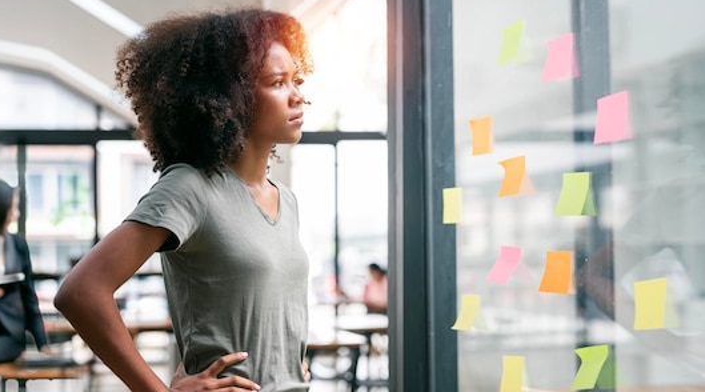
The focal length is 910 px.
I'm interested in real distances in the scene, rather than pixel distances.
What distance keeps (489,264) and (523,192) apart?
10.3 inches

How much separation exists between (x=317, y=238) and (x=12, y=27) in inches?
123

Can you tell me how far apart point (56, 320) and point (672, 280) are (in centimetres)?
525

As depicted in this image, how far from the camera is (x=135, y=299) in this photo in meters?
7.23

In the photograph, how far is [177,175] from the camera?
124cm

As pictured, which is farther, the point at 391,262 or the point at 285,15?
the point at 391,262

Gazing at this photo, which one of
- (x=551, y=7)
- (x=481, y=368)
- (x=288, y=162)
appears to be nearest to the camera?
(x=551, y=7)

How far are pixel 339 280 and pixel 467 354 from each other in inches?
191

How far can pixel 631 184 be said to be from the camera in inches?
60.6

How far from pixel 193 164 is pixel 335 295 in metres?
5.72

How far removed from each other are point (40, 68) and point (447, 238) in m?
6.98

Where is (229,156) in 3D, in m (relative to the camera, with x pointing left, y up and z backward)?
(0.18, 0.06, -1.32)

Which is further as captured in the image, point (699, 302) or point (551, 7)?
point (551, 7)

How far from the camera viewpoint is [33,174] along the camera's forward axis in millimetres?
7613

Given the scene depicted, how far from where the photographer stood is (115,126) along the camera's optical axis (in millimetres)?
8792

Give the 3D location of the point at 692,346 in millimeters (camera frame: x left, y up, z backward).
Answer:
(-511, -226, -1384)

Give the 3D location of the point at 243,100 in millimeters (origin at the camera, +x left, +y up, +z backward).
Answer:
(160, 140, -1338)

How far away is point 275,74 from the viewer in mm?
1374

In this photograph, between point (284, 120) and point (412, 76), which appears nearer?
point (284, 120)

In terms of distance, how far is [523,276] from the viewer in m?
1.97

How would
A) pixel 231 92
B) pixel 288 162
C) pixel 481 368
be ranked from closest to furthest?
pixel 231 92 < pixel 481 368 < pixel 288 162

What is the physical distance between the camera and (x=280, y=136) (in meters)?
1.38

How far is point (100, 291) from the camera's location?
1173 millimetres
